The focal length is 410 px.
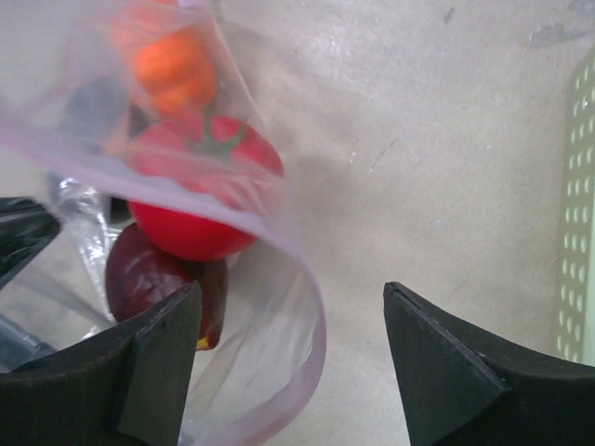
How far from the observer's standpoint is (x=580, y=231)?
194 millimetres

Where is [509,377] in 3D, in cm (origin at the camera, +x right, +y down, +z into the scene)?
(3.4, 2.5, 6.4)

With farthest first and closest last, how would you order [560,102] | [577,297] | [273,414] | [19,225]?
[273,414] → [560,102] → [577,297] → [19,225]

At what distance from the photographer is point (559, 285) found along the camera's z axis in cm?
23.5

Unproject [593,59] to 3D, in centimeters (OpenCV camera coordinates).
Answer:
(14.7, -8.1, 19.9)

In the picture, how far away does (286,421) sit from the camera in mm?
304

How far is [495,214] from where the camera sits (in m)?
0.258

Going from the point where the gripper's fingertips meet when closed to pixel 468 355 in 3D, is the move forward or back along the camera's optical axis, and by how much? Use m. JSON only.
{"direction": "back", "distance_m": 0.067}

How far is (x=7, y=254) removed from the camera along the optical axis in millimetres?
129

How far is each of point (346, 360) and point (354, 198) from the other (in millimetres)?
117

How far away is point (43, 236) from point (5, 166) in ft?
1.086

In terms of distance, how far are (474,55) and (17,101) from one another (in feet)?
1.336

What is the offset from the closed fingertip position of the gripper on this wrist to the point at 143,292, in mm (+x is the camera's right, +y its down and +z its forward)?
(-78, 8, 61)

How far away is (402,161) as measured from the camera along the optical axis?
0.908 ft

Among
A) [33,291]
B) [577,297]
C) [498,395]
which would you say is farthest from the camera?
[33,291]

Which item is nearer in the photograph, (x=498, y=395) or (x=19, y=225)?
(x=498, y=395)

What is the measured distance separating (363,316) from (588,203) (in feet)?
0.499

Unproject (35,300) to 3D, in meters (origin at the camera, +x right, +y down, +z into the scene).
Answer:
(-0.253, 0.075, 0.386)

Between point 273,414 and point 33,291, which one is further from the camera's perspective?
point 33,291

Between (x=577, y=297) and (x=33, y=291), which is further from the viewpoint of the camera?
(x=33, y=291)

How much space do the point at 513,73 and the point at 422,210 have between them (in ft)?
0.336

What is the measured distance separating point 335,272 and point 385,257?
38 millimetres

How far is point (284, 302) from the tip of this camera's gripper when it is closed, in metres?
0.160

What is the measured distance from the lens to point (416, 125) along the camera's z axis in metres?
0.274

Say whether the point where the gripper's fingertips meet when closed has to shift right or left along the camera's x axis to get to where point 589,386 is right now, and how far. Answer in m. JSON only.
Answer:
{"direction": "right", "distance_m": 0.036}

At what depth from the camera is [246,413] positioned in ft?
1.034

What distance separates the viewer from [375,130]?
282 millimetres
